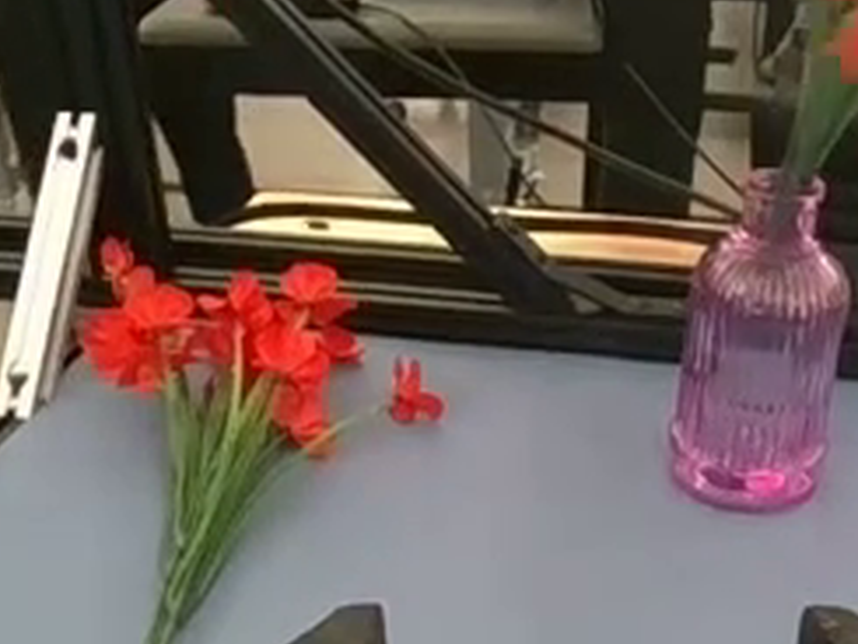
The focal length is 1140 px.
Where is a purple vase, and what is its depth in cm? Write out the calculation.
Pixel: (768, 302)
Opposite edges: (737, 509), (786, 190)
Size in pixels = √((786 - 737)² + (509 - 190)²) = 323 px
Actual size ≈ 12.7 cm
Depth = focal length · actual size / size in pixels = 1140 · 12.7 / 323 = 44.8 cm
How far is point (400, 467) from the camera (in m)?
0.489
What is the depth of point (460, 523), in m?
0.456
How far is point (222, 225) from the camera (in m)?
0.675
